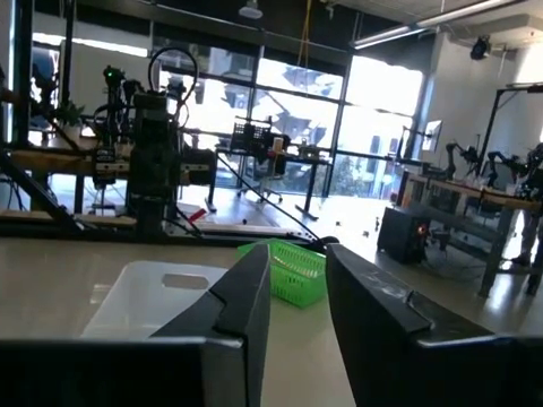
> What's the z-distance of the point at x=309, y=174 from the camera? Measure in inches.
191.5 in
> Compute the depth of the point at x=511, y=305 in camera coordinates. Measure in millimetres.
2963 mm
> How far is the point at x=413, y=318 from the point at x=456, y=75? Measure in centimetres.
526.9 cm
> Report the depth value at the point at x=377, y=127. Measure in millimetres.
4961 mm
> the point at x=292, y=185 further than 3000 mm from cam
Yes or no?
Yes
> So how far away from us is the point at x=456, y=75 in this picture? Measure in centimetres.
453.5 cm
